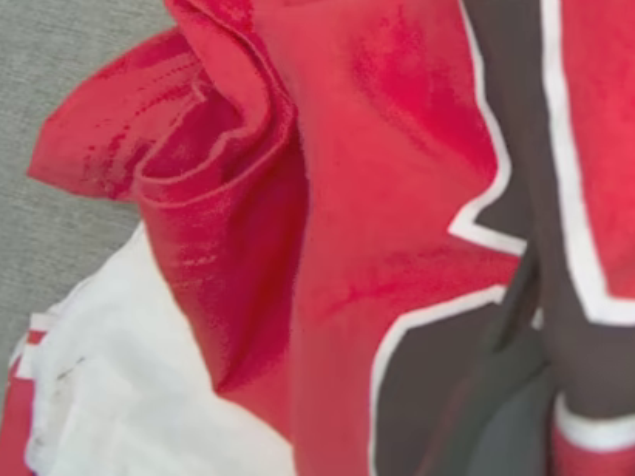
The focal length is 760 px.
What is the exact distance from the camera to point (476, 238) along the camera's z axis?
0.114m

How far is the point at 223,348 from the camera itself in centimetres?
19.7

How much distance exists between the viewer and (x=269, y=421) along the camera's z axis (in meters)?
0.198

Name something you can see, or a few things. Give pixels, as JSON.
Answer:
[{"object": "garment", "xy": [314, 136]}]

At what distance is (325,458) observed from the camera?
0.443 feet

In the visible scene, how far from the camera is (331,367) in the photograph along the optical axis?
0.130m
